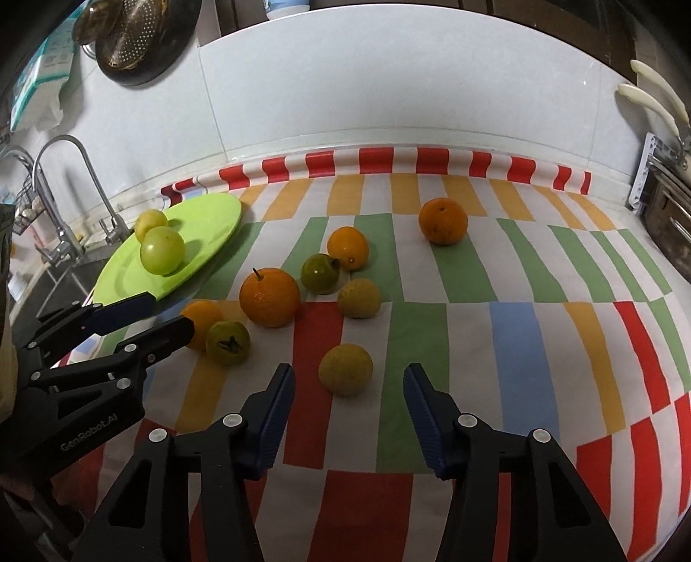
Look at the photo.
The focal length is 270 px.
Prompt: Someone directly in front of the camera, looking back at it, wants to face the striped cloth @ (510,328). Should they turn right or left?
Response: left

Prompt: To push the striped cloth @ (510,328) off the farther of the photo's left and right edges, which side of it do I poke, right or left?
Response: right

